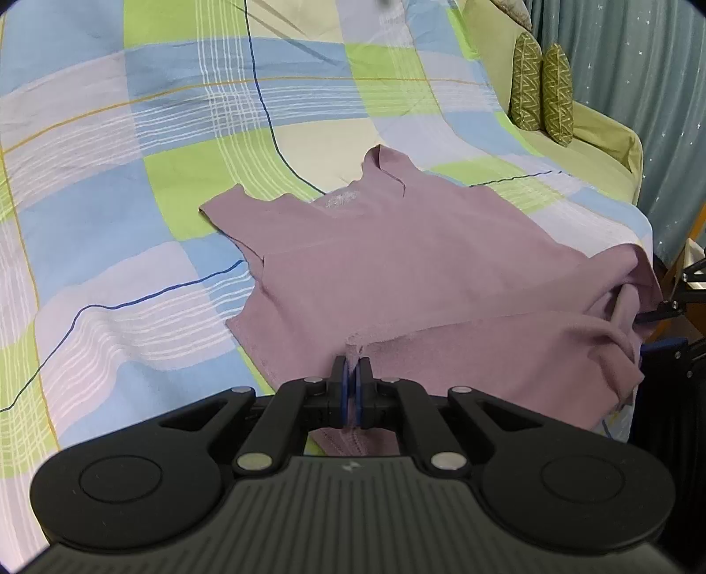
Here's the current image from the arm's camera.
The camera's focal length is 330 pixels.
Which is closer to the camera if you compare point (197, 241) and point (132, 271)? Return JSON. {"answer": "point (132, 271)"}
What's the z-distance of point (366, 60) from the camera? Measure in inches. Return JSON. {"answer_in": 18}
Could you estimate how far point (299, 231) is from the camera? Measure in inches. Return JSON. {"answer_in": 12}
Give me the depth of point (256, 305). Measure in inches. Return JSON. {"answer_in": 9}
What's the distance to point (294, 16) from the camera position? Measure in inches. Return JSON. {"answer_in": 14}
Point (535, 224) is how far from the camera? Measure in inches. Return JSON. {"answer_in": 13}
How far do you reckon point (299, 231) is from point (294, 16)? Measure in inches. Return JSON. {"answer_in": 14}
